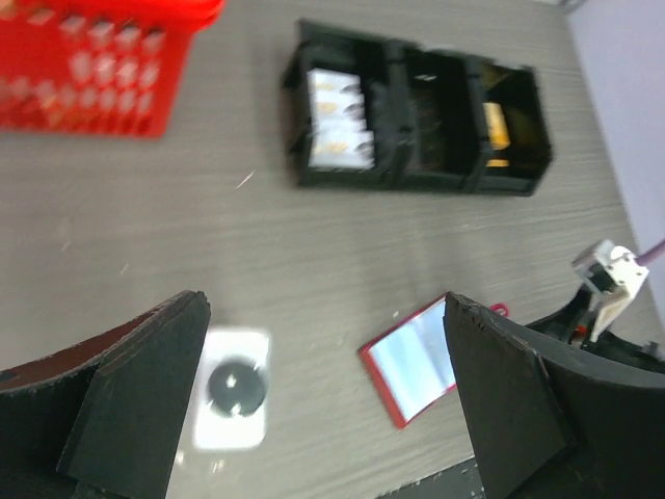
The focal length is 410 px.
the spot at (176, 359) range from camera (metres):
0.12
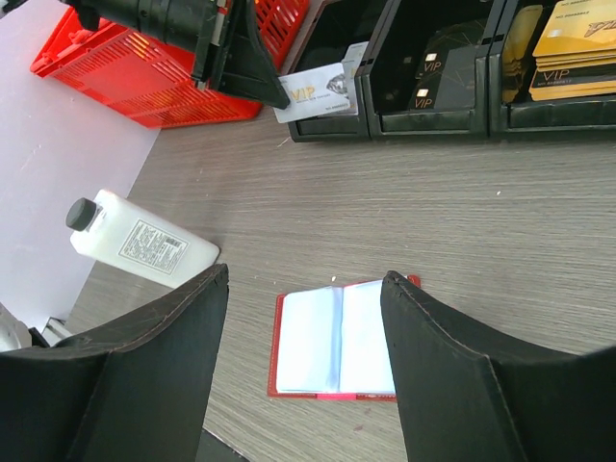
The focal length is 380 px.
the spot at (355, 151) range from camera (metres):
0.44
